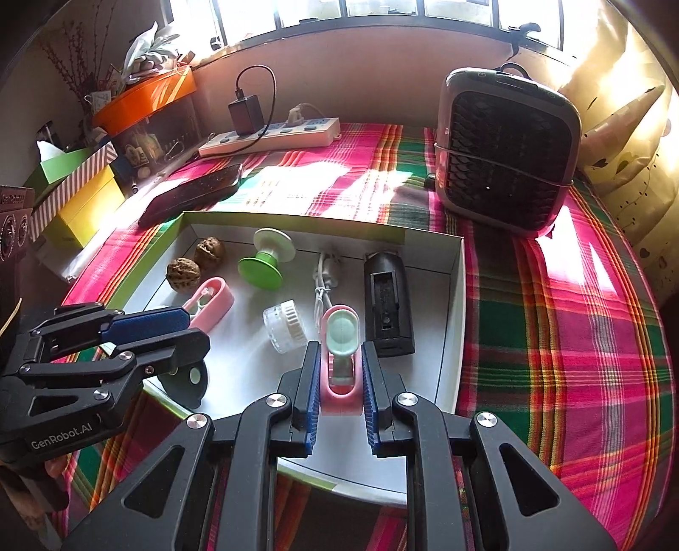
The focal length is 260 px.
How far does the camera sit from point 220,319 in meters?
0.173

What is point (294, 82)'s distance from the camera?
407 millimetres

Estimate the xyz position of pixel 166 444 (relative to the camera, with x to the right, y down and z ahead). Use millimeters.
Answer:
(-49, 46, 52)

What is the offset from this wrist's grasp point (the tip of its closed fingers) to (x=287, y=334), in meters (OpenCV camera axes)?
(-0.028, -0.010, 0.007)

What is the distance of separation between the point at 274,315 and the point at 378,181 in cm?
19.3

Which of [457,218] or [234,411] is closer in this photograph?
[234,411]

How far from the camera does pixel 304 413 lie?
0.074 metres

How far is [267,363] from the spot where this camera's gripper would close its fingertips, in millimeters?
50

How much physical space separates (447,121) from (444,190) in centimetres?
6.0

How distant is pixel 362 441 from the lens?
0.116 m

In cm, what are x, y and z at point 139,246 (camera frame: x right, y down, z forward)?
(-25.0, -4.9, 25.9)

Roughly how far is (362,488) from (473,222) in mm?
215

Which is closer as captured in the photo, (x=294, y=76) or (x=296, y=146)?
(x=296, y=146)

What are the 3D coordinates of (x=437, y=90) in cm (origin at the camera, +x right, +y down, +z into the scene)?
(17.9, -34.8, 34.8)

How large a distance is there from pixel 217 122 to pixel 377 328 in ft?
2.145

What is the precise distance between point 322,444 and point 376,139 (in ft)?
1.265

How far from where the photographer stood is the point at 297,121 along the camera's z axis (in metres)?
0.356

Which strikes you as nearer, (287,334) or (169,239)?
(287,334)

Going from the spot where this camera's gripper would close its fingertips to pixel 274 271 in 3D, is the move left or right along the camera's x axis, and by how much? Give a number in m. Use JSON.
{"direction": "left", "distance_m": 0.041}

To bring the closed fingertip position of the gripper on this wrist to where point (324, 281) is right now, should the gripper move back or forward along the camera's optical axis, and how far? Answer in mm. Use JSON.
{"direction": "forward", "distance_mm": 42}

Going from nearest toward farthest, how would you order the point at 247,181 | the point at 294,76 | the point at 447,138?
the point at 447,138
the point at 247,181
the point at 294,76

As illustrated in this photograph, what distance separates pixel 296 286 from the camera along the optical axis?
0.601 feet

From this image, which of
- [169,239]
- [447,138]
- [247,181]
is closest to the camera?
[447,138]

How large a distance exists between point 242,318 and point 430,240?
136mm

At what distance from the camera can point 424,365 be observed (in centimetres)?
13.6

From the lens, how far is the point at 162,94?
1.097 feet

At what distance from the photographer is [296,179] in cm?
28.0
